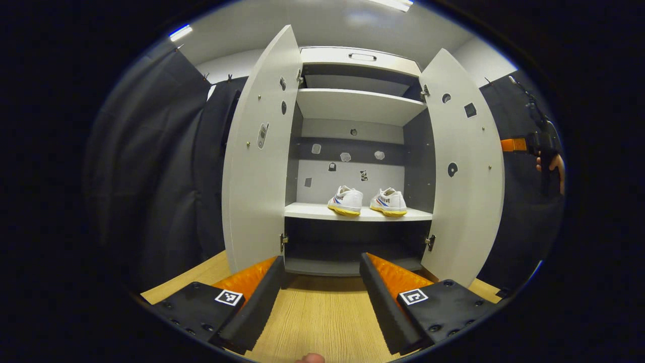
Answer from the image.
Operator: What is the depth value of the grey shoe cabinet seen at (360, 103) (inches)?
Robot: 20.9 inches
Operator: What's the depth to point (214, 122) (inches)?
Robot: 34.1 inches
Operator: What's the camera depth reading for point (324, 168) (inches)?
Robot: 28.3 inches
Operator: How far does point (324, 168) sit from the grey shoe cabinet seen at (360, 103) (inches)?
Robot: 13.9 inches
